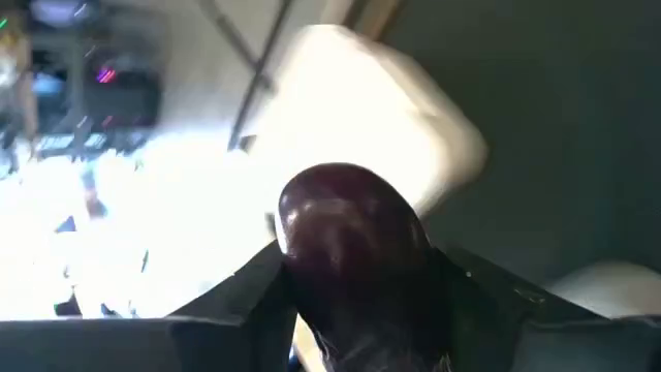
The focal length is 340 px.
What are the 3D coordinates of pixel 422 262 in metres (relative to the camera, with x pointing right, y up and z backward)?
(0.024, -0.020, -0.089)

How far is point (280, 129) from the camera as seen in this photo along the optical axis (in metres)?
0.293

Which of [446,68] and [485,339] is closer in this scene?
[485,339]

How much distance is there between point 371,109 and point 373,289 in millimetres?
154

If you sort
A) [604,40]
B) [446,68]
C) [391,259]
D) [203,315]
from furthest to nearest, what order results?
1. [446,68]
2. [604,40]
3. [391,259]
4. [203,315]

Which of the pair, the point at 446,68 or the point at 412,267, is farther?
the point at 446,68

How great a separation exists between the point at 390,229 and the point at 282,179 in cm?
23.5

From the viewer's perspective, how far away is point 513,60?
0.218m

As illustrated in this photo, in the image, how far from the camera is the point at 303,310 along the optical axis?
9.2 cm

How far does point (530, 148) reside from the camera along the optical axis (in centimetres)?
22.1

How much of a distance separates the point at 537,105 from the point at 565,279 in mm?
116

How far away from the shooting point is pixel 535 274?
23.3cm

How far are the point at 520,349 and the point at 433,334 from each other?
0.032 m

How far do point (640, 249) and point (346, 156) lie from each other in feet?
0.609

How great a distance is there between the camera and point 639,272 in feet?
0.628

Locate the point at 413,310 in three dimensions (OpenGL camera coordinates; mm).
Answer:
(21, -32, -88)

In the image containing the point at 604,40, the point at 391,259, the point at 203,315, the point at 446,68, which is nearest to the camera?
the point at 203,315

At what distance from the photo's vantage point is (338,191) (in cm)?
8.6

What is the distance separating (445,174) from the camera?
0.633 feet

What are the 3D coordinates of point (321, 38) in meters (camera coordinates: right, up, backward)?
(-0.008, 0.104, -0.230)

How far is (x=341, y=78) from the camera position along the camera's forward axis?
0.229 m

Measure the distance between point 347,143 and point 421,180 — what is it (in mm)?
68
